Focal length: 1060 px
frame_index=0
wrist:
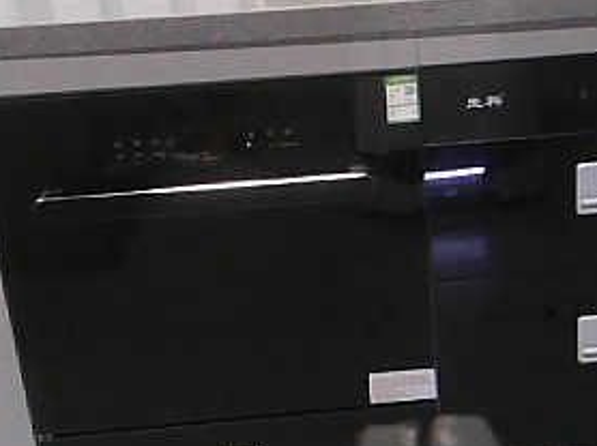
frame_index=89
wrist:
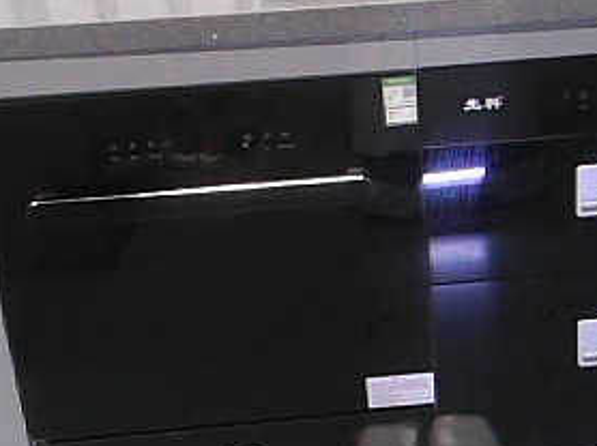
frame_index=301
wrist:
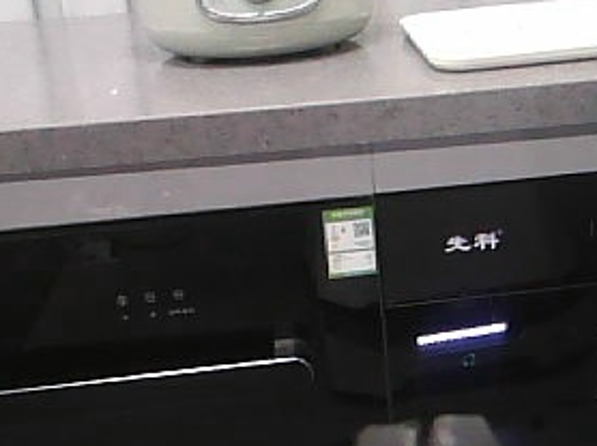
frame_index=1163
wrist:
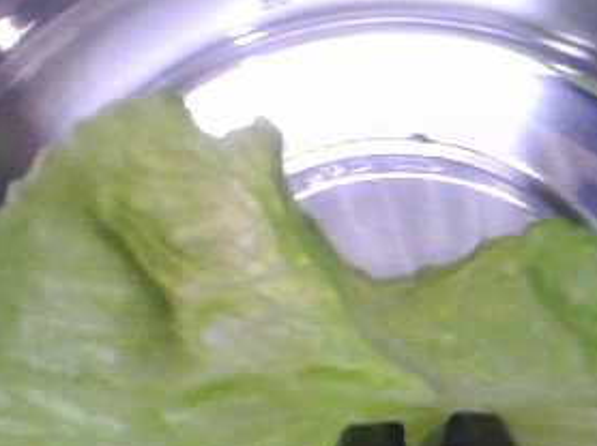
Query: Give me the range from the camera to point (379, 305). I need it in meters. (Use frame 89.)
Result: 1.49 metres from the camera.
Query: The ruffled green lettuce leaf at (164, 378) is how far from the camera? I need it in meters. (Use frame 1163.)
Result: It's 0.14 metres away.
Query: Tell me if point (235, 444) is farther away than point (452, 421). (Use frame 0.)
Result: yep
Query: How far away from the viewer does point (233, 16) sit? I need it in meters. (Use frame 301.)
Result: Close to 1.03 metres.
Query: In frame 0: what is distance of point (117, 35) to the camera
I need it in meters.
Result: Its depth is about 1.38 metres.
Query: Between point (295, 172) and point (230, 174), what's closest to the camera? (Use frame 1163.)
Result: Point (230, 174).
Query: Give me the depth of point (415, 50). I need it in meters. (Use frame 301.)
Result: Depth: 1.07 metres.
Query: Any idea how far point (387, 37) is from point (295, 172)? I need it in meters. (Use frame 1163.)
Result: Looks like 0.04 metres.
